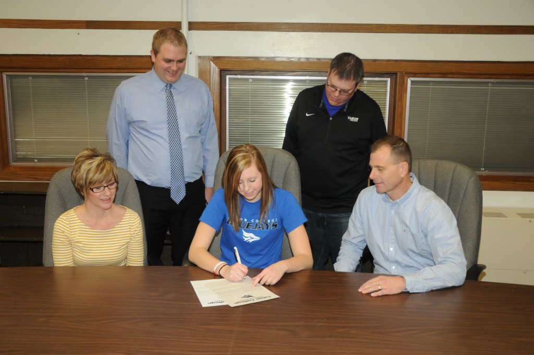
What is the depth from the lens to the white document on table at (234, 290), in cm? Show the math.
Edges: (199, 301), (276, 294)
Real span across the line of sight ≈ 27.1 cm
Apparent span = √((276 − 199)² + (301 − 294)²) = 77 px
Focal length ≈ 440 px
Depth = focal length × real span / apparent span = 440 × 27.1 / 77 = 154.9 cm
